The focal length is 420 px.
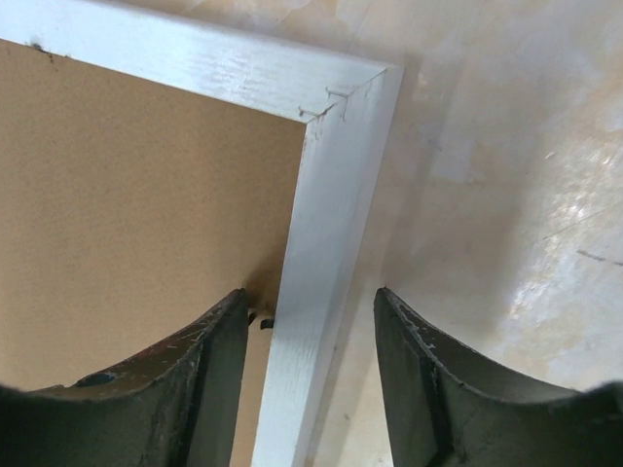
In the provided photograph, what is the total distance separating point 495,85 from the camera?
11.4 cm

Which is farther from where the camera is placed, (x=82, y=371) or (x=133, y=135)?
(x=82, y=371)

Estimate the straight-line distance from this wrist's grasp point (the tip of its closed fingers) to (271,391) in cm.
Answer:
4.7

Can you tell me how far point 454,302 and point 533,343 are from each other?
0.03m

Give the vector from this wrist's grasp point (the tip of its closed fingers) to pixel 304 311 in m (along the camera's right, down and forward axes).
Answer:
(-0.003, 0.005, -0.004)

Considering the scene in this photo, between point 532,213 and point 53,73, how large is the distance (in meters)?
0.17

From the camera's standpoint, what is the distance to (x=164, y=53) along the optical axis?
0.401 ft

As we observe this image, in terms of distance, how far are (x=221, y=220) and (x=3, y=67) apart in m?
0.10

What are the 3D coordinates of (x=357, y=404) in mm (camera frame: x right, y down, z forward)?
(20, 73, 178)

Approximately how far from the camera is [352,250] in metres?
0.14

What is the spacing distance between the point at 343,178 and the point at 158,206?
0.08m

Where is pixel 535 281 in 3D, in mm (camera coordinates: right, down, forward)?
(71, 15, 130)

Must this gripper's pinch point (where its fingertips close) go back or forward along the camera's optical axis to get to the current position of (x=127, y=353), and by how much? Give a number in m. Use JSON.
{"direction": "forward", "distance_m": 0.048}

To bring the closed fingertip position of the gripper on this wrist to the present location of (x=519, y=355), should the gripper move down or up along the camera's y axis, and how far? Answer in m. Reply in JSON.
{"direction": "down", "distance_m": 0.021}

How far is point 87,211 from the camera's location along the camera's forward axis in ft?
0.56

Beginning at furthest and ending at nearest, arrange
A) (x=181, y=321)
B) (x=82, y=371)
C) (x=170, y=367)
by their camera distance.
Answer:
(x=82, y=371) > (x=181, y=321) > (x=170, y=367)

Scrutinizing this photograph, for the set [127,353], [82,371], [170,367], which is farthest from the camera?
[82,371]

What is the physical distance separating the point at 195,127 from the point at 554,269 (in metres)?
0.12

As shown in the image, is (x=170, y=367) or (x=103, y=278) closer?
(x=170, y=367)

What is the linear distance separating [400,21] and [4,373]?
282 millimetres

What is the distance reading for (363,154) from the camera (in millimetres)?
118

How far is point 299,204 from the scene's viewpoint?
0.13 meters

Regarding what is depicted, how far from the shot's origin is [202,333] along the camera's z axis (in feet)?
0.32

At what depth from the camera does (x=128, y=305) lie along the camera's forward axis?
0.604 feet

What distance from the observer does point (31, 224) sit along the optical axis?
0.613ft

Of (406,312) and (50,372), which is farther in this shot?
(50,372)

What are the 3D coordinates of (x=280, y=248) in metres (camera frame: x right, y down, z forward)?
(-0.011, 0.005, 0.149)
